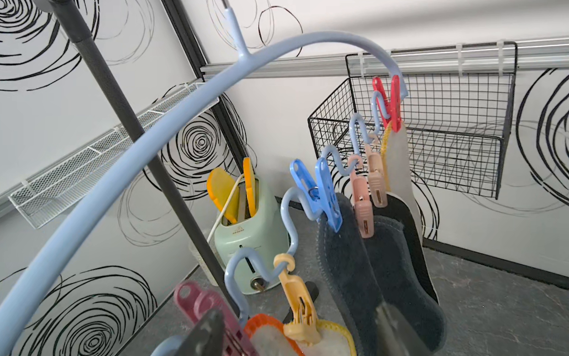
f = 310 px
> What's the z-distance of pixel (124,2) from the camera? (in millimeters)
693
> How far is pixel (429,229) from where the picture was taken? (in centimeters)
70.7
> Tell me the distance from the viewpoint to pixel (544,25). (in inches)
14.3
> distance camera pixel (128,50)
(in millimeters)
719
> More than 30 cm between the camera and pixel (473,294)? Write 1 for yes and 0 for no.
1
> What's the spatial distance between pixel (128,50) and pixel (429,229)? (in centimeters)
80.5
